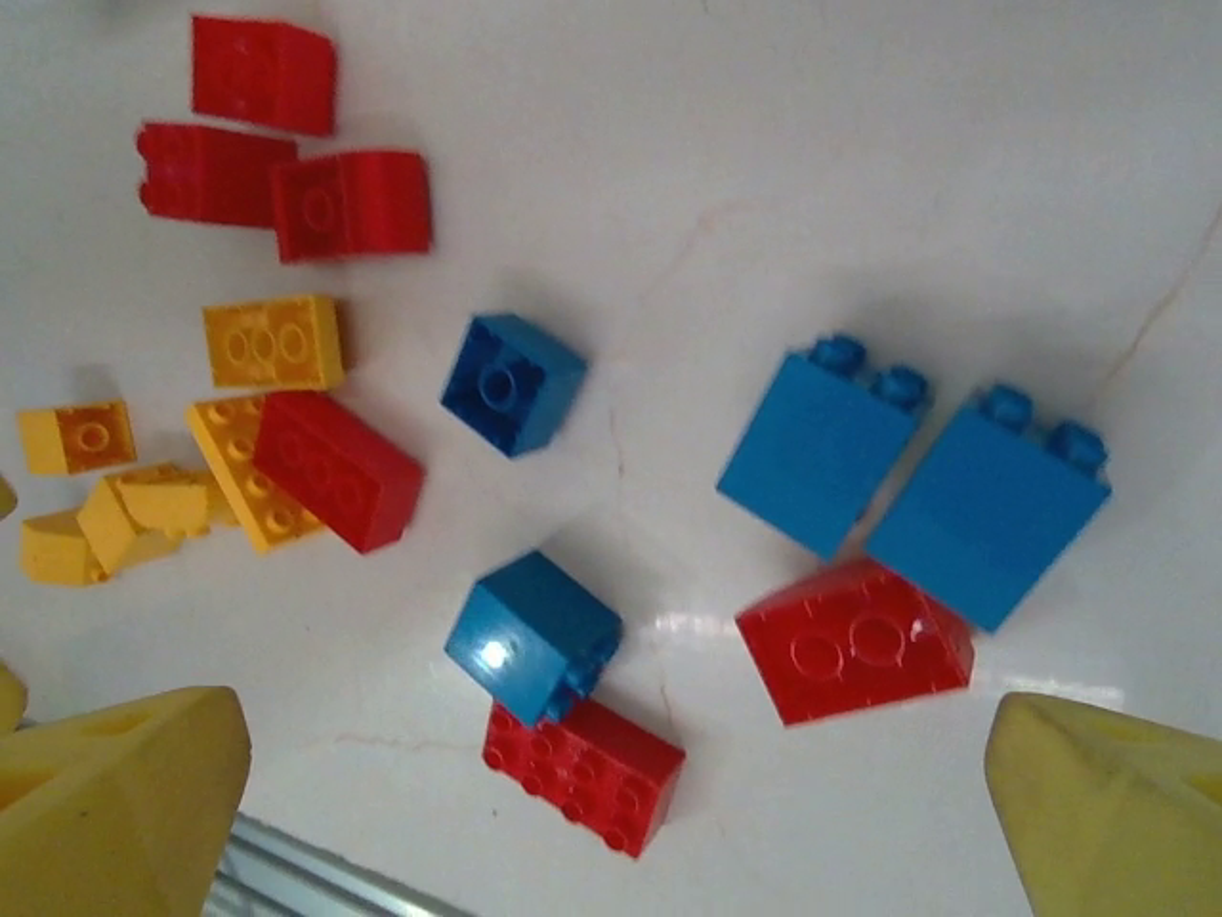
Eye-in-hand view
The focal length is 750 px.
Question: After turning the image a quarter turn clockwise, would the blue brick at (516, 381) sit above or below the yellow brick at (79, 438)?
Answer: below

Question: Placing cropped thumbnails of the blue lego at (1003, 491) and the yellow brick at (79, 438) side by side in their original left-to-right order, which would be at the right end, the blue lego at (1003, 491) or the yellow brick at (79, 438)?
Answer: the blue lego

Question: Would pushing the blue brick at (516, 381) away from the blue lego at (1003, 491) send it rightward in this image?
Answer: no

